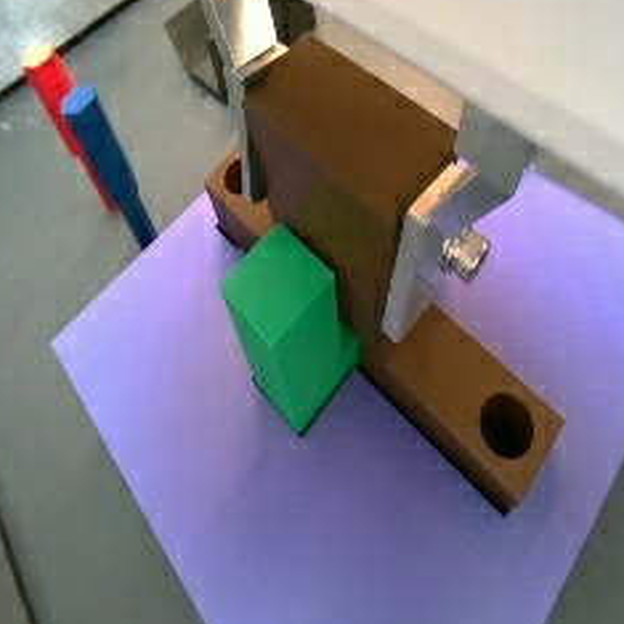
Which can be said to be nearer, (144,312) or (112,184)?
(144,312)

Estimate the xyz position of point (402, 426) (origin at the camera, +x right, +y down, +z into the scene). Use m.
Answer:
(0.038, 0.036, 0.175)

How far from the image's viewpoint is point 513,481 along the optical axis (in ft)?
0.50

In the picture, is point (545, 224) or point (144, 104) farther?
point (144, 104)

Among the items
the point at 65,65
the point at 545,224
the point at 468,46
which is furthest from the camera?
the point at 65,65

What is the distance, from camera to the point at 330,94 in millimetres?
138

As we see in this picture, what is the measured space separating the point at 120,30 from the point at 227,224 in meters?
0.37

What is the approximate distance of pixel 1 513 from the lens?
0.784 ft

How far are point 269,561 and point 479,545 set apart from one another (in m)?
0.08

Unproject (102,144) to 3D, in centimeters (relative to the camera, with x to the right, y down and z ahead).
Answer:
(-12.6, -7.5, 24.7)

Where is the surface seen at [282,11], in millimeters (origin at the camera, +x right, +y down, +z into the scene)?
(-28, -212, 393)

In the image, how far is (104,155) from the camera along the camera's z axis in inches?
9.86

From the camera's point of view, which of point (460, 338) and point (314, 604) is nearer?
point (314, 604)

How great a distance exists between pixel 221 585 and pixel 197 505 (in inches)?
1.05

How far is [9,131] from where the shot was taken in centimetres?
42.4

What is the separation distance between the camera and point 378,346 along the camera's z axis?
16.9 centimetres

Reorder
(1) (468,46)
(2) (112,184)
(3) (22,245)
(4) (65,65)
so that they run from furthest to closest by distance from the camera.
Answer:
(4) (65,65) > (3) (22,245) > (2) (112,184) > (1) (468,46)

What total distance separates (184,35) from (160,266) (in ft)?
0.83

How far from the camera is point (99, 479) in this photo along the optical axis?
0.790 feet

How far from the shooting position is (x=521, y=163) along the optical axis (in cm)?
9.1

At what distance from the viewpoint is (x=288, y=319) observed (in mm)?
141

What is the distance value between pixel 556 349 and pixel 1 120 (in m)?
0.53

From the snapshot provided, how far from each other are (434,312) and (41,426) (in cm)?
24.8
